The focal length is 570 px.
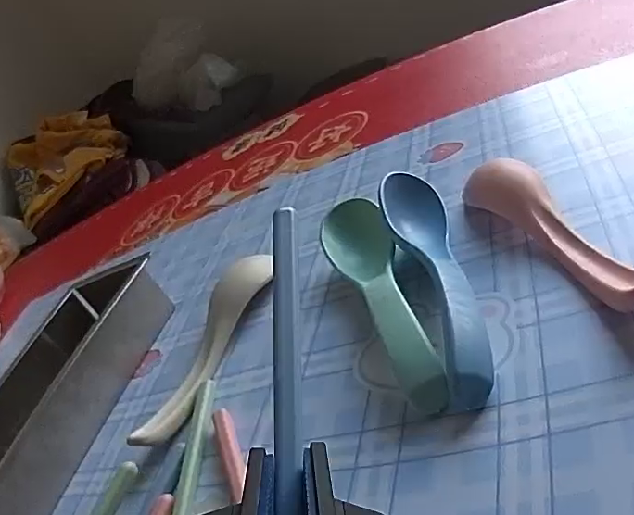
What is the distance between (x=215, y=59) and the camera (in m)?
1.130

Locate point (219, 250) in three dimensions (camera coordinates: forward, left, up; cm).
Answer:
(40.6, 7.0, 0.5)

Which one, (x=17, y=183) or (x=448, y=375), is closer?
(x=448, y=375)

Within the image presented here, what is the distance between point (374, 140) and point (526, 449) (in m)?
0.309

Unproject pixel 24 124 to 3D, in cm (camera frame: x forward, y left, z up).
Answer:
(118.6, 66.8, 32.7)

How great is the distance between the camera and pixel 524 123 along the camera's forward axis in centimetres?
32.7

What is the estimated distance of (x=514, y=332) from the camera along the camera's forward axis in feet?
0.649

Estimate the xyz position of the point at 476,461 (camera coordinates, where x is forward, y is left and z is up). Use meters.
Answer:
(0.162, -0.049, -0.061)

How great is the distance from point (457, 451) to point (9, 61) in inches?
54.96

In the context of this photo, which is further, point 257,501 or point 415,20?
point 415,20

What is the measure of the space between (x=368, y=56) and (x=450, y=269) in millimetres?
1144

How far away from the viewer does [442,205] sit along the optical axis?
27.9cm

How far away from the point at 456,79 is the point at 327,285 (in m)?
0.253

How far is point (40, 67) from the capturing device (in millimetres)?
1274

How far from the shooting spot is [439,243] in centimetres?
25.9

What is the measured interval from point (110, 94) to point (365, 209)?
111.0cm

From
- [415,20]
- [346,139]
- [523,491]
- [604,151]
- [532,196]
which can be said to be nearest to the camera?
[523,491]

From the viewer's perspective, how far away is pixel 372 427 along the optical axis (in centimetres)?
19.7

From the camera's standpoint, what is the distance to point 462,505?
0.152 metres

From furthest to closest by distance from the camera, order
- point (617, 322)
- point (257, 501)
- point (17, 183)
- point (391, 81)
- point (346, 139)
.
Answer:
1. point (17, 183)
2. point (391, 81)
3. point (346, 139)
4. point (617, 322)
5. point (257, 501)

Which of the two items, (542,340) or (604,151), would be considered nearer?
(542,340)

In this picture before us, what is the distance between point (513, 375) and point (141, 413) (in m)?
0.194

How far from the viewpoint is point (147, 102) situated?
46.69 inches
